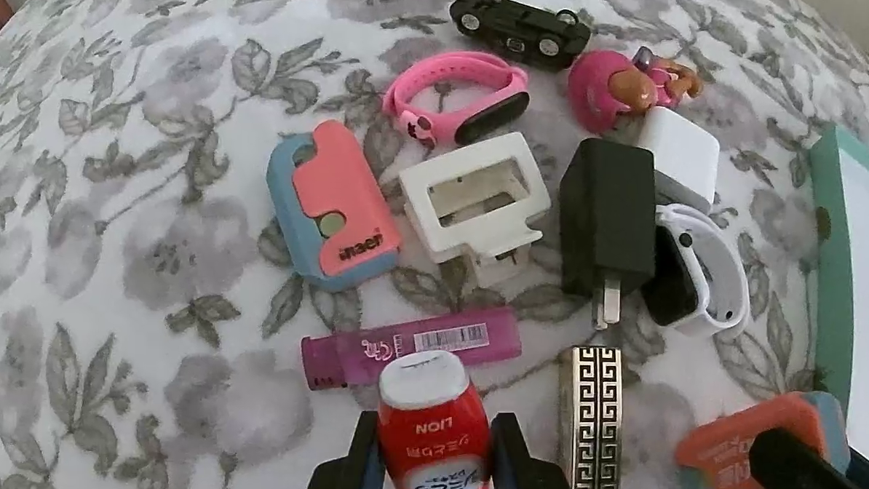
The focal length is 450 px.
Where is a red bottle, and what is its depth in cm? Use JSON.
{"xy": [433, 420], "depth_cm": 9.9}
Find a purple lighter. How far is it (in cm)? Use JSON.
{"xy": [485, 335], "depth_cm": 16.3}
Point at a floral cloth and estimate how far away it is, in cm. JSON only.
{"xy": [89, 305], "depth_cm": 17.7}
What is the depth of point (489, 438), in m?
0.110
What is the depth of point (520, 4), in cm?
20.3
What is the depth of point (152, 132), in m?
0.206
